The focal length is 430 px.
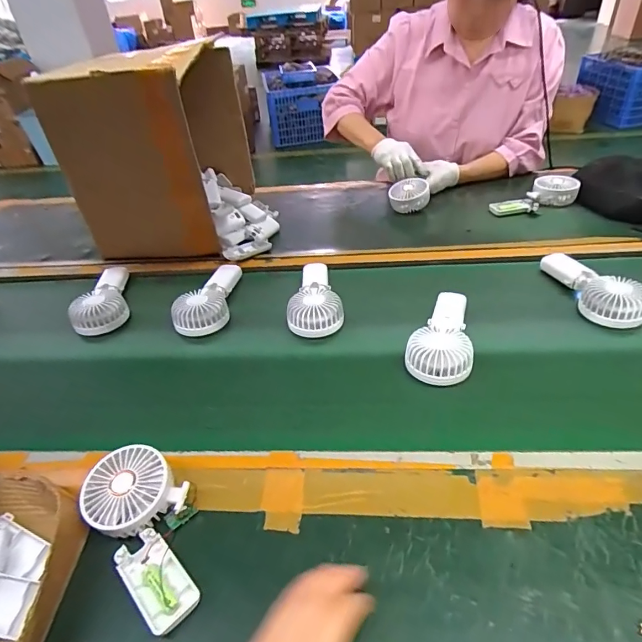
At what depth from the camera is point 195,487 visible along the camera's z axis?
47.4cm

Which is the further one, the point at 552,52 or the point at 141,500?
the point at 552,52

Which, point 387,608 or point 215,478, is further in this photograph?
point 215,478

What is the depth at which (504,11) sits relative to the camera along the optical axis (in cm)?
86.7

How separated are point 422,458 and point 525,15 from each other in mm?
1003

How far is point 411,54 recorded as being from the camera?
1.048 metres

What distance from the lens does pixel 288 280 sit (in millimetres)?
763

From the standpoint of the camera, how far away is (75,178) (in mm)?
802

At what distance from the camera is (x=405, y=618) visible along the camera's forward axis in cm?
37.3

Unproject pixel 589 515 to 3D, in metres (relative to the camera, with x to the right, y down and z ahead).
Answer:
(0.262, 0.190, 0.425)

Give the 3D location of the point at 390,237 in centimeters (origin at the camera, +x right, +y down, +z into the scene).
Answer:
(15.1, -18.1, 94.5)

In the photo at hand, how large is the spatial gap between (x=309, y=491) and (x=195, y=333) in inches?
12.46

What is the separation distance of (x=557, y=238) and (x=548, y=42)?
0.479 metres

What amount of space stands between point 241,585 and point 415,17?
1.195 metres

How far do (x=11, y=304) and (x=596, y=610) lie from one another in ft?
3.300

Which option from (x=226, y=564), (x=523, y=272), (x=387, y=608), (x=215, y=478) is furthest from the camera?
(x=523, y=272)

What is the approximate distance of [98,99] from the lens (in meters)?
0.730

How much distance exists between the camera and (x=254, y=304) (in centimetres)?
73.5

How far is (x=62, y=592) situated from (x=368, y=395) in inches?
15.74

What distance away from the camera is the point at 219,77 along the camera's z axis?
93.9 centimetres

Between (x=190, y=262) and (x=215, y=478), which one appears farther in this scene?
(x=190, y=262)

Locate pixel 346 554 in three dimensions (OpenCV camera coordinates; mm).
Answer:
(25, 226, 421)

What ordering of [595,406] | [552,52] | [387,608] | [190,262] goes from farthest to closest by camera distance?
[552,52] > [190,262] > [595,406] > [387,608]
